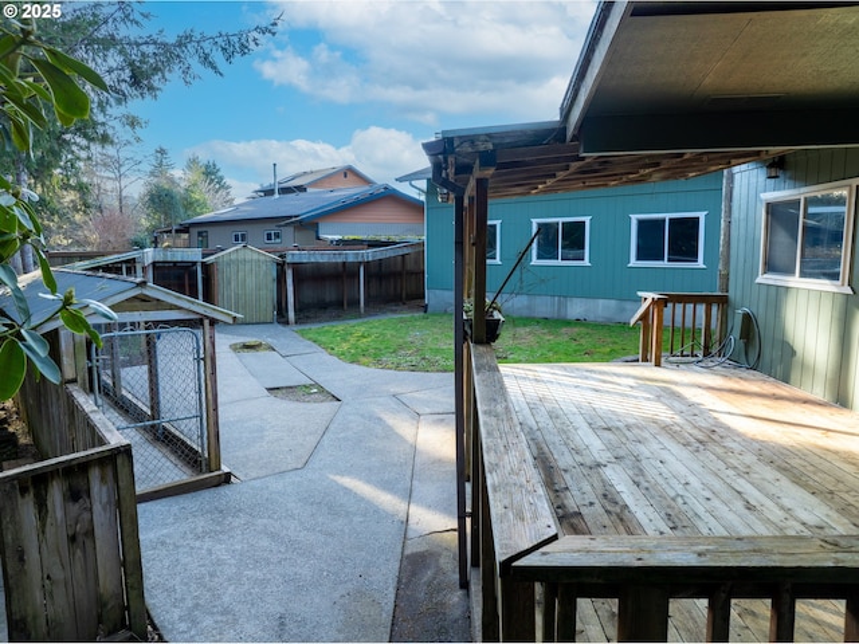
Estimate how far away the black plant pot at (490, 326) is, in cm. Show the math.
Opposite edges: (463, 322), (505, 322)
Actual size ≈ 29.8 cm
Size in the image = 505 - 463 = 42 px
Focal length ≈ 580 px
Distance from the camera = focal length · actual size / size in the image = 580 · 29.8 / 42 = 411.5 cm
